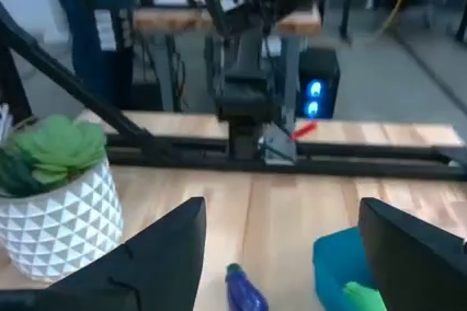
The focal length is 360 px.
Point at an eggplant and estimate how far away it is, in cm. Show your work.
Pixel: (246, 292)
Opposite edges: (229, 305), (254, 286)
Size in pixels = sqrt((254 - 229)^2 + (305 - 286)^2) = 31 px
Physical size: about 3.2 cm
Distance = focal length * physical size / size in pixels = 360 * 3.2 / 31 = 37.2 cm
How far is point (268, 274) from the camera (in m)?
0.419
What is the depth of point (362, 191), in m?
0.548
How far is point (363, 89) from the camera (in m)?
3.035
